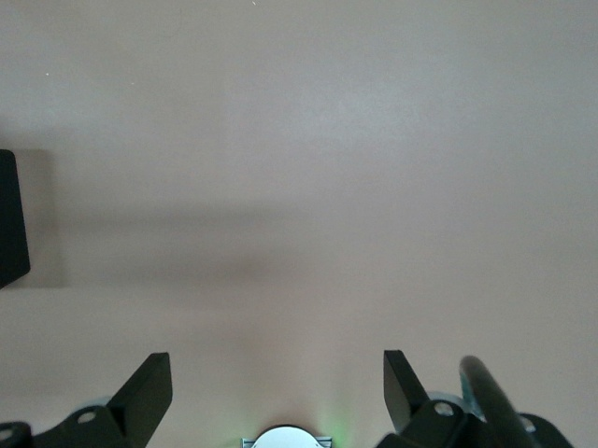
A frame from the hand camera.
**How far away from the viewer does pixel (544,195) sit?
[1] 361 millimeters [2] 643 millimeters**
2

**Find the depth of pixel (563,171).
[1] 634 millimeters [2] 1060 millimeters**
1

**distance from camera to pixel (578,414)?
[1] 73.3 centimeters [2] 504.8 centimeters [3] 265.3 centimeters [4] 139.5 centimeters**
1

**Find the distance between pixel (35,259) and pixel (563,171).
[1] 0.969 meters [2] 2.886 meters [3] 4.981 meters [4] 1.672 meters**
1

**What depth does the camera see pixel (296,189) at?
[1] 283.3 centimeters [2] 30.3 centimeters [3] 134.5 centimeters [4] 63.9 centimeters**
4

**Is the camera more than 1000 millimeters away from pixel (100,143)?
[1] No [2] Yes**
1

